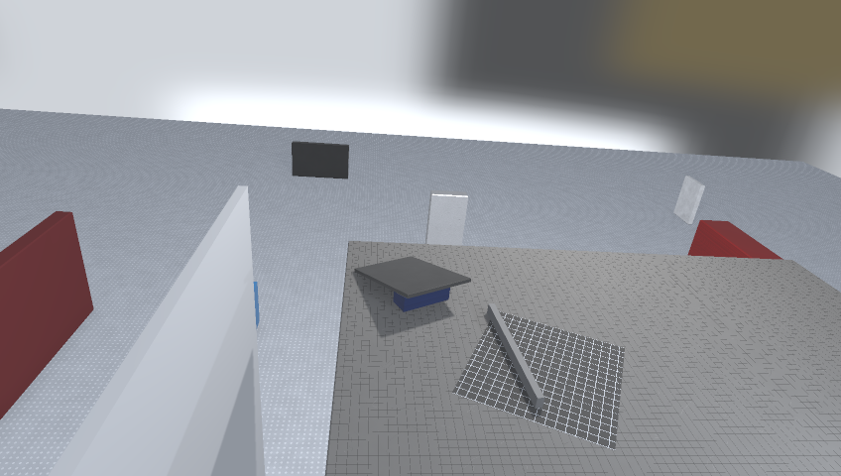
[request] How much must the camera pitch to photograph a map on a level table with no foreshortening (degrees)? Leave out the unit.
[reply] 64
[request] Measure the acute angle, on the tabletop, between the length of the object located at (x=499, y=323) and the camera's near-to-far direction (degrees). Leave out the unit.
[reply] 13
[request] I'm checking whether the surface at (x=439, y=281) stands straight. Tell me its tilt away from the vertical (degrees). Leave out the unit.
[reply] 76
